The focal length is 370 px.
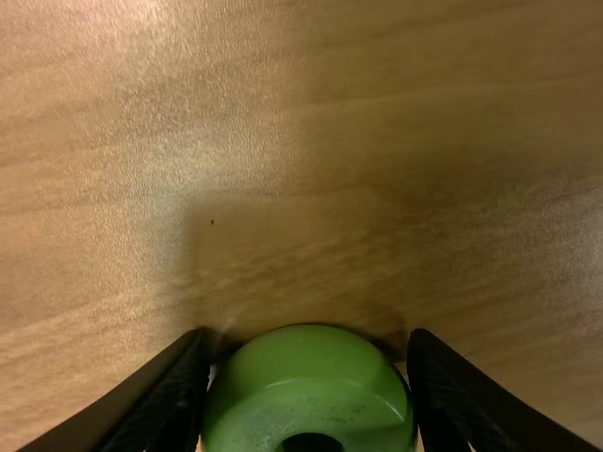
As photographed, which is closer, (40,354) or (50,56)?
(50,56)

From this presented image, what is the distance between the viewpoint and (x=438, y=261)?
0.293 feet

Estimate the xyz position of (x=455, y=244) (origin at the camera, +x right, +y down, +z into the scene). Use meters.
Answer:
(0.036, 0.005, 0.088)

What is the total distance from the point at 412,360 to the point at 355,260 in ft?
0.09

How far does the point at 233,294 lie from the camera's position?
0.09 metres

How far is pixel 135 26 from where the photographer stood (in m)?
0.07

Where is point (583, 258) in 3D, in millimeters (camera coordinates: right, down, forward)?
(69, 8, 90)

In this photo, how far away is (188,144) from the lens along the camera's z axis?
79 millimetres

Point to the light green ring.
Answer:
(311, 373)

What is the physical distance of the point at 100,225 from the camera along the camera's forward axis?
0.275 feet

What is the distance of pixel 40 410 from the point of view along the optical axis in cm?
10.0

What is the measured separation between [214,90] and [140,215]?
0.106 ft

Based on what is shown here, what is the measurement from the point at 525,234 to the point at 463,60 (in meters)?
0.04

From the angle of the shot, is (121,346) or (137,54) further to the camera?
(121,346)

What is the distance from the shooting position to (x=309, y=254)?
0.09 m

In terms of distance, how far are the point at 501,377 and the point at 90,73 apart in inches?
4.91

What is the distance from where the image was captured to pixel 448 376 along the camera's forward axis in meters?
0.07
